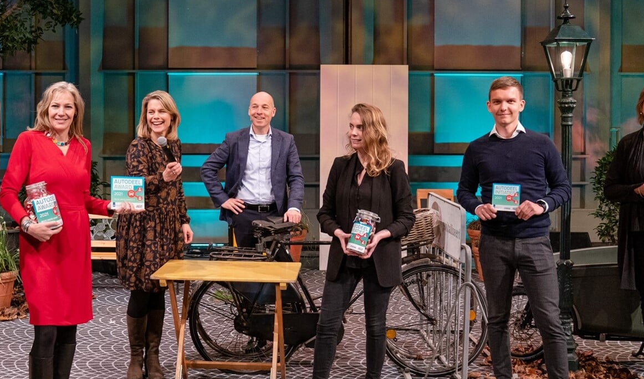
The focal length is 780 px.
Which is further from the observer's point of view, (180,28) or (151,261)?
(180,28)

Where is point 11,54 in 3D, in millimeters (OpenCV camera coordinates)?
(-3183, -1381, 7739)

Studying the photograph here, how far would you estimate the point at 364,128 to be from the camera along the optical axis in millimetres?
3731

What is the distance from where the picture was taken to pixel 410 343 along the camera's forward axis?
522 centimetres

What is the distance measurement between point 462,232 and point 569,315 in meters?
0.85

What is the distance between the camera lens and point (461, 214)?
4.26 metres

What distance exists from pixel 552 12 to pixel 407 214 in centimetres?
604

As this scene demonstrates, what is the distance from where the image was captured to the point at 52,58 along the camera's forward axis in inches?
346

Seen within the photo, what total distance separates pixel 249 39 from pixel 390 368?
5.12m

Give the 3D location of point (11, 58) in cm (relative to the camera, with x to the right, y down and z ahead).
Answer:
(-357, -151, 869)

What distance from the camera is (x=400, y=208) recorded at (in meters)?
3.78

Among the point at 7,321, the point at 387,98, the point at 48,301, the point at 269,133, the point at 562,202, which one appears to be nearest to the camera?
the point at 48,301

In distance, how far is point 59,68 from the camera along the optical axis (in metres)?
8.78

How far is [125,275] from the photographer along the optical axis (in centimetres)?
424

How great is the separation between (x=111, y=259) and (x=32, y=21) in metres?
3.42

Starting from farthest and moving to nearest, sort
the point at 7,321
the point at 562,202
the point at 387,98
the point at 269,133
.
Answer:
the point at 387,98
the point at 7,321
the point at 269,133
the point at 562,202

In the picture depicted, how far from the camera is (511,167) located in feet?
12.7

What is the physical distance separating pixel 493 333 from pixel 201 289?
1.65 metres

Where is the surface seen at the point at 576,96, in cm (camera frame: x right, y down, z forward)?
(288, -106, 897)

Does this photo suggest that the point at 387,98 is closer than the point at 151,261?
No

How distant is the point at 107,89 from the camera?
29.0 ft

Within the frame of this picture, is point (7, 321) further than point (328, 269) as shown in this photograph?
Yes

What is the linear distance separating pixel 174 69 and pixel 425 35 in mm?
2910
